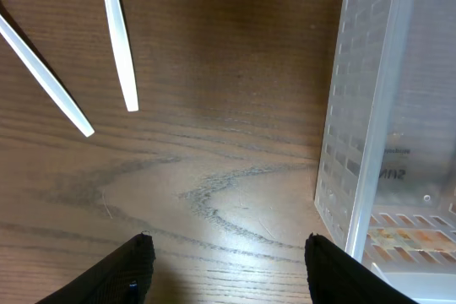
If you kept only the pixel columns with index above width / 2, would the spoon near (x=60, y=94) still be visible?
no
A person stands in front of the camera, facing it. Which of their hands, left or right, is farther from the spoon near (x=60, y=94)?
left
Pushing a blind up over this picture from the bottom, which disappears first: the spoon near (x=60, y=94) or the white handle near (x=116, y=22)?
the spoon
